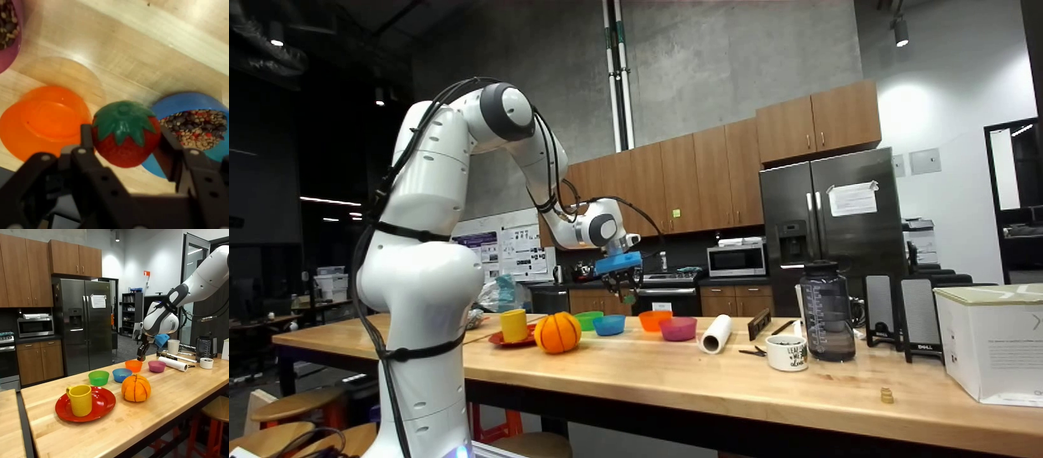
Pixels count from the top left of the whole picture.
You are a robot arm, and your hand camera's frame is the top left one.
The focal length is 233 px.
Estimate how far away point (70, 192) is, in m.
0.120
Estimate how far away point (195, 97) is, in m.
0.255
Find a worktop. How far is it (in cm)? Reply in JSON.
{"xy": [149, 50], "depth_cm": 24.6}
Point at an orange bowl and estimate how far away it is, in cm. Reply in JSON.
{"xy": [47, 119], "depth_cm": 32.1}
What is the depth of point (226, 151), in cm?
28.6
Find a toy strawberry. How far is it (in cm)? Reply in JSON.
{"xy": [126, 152], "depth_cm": 13.8}
